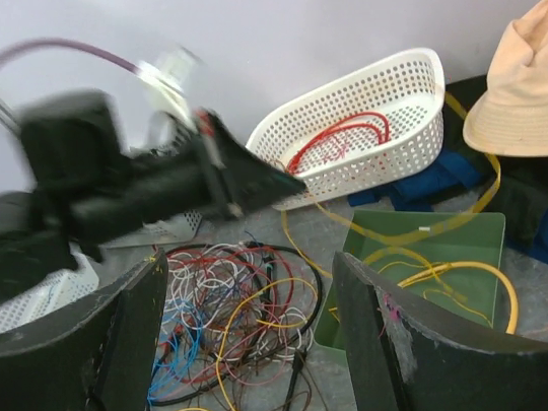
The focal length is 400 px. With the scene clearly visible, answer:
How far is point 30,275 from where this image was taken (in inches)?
11.11

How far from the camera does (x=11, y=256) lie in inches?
10.58

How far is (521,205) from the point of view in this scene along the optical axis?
471 millimetres

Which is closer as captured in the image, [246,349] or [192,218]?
[246,349]

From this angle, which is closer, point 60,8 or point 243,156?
point 243,156

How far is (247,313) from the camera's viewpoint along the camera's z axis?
0.60 meters

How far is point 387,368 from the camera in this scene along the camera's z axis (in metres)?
0.09

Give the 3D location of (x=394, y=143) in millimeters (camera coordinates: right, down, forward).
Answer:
(154, -80, 517)

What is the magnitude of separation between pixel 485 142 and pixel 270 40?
39.5 centimetres

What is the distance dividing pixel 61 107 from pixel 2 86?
2.571ft

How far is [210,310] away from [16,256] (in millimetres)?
390

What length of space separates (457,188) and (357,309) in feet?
1.71

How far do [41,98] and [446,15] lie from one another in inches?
32.89

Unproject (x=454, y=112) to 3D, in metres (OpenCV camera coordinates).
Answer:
(0.290, -0.150, 0.650)

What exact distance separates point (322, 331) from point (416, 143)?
0.27m

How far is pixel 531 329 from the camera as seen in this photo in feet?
1.43

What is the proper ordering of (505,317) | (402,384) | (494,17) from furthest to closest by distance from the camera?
1. (494,17)
2. (505,317)
3. (402,384)

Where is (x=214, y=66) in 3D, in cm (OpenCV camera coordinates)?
(-11.4, -26.6, 75.3)

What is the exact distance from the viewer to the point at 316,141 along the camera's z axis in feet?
2.56

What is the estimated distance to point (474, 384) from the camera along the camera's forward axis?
0.184ft

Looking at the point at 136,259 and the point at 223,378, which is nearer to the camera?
the point at 223,378

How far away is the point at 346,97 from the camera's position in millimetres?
738

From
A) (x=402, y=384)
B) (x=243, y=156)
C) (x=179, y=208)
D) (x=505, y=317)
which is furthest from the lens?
(x=505, y=317)
